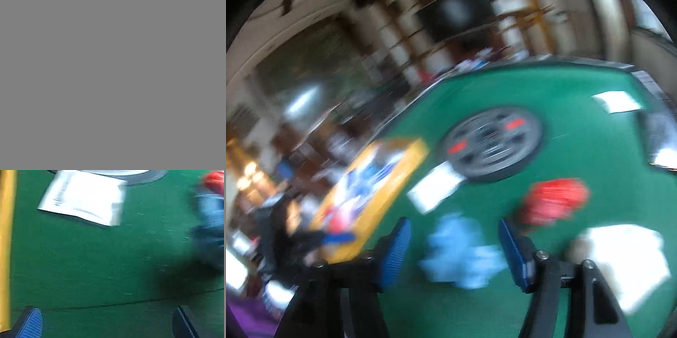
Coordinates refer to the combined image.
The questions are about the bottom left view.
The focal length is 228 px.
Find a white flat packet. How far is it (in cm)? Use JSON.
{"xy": [83, 197], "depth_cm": 23.1}
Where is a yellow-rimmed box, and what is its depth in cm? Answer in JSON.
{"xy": [3, 229], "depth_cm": 16.0}
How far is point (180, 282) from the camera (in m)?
0.199
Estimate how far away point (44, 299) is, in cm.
16.4
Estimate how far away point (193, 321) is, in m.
0.092
